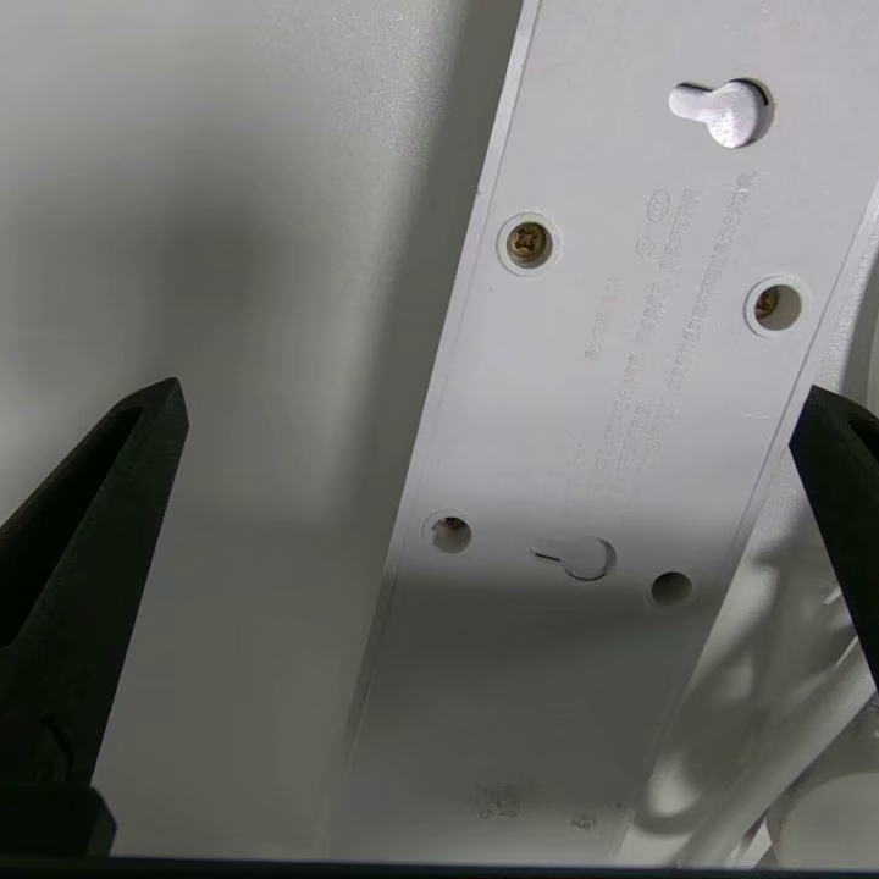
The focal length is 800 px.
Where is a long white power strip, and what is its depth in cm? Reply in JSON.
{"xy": [705, 120], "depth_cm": 9.3}
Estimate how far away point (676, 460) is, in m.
0.100
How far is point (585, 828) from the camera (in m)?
0.118
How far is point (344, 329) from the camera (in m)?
0.147
